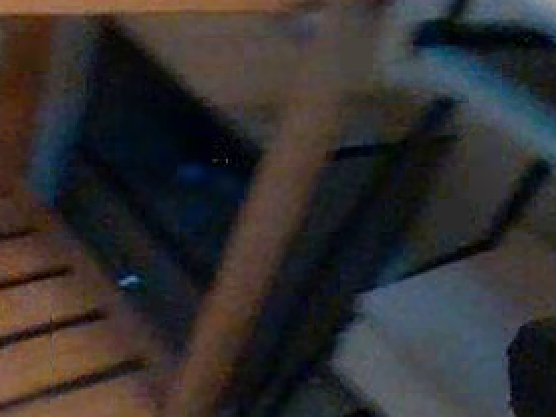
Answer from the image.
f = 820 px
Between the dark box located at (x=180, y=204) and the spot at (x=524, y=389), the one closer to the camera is the spot at (x=524, y=389).
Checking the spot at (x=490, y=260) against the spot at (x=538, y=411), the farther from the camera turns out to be the spot at (x=490, y=260).
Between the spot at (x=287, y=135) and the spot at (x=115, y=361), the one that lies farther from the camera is the spot at (x=115, y=361).
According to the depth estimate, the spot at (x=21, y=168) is 106.5 cm from the camera.
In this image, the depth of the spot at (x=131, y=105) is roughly 99.0 cm.
